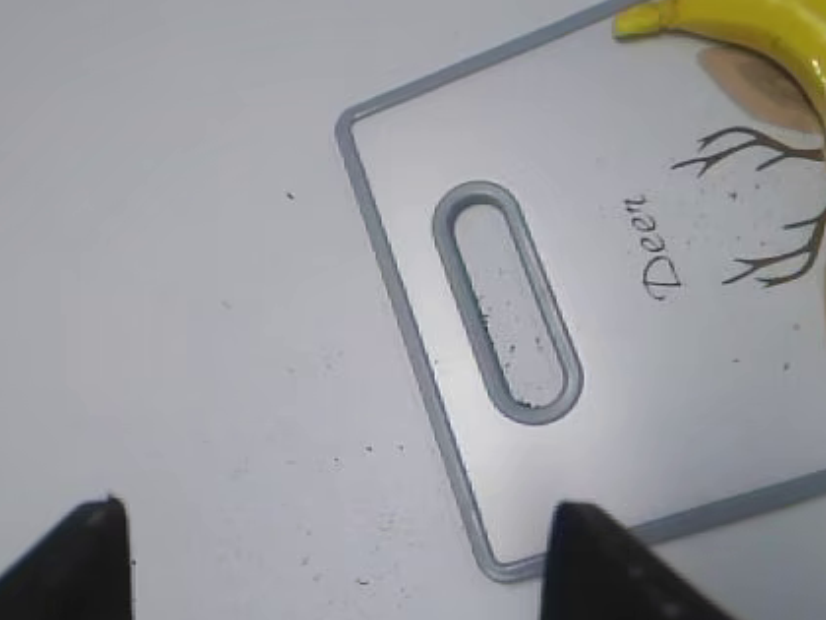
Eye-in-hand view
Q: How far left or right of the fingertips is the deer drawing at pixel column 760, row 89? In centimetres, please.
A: About 18.3 centimetres right, I think.
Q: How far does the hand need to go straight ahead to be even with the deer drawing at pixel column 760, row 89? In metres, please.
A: 0.319 metres or so.
